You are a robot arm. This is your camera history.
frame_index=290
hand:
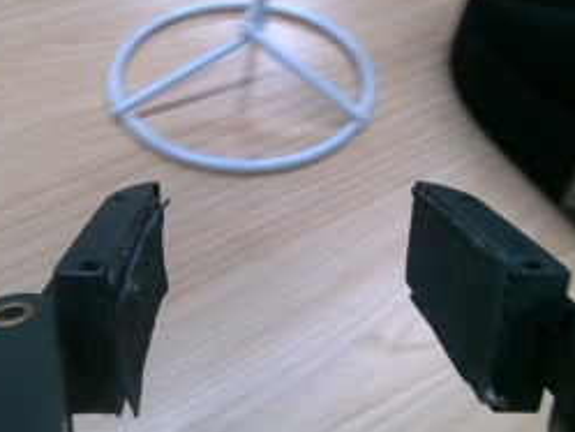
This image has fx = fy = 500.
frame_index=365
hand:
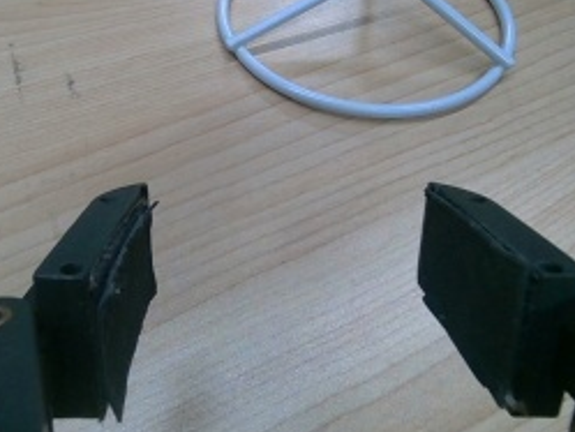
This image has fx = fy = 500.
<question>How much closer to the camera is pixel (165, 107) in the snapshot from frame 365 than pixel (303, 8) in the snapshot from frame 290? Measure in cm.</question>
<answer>10.6cm</answer>
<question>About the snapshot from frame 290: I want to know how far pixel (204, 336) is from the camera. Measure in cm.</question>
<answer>17.8cm</answer>
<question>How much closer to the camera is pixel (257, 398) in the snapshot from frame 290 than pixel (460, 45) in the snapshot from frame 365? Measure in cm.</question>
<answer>6.4cm</answer>
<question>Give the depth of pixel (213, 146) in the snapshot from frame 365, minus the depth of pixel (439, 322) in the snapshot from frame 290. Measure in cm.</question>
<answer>9.7cm</answer>
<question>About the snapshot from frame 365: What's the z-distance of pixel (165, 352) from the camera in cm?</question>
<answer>14.9cm</answer>
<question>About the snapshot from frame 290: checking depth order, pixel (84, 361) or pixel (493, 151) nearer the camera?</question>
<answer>pixel (84, 361)</answer>
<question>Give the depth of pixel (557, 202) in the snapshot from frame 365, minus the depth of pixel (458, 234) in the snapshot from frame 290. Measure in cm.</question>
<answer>10.1cm</answer>
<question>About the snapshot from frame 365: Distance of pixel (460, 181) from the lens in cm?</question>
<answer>19.0cm</answer>
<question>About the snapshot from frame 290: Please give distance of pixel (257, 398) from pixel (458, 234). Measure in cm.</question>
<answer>10.6cm</answer>
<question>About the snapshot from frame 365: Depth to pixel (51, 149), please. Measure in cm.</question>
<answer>18.5cm</answer>
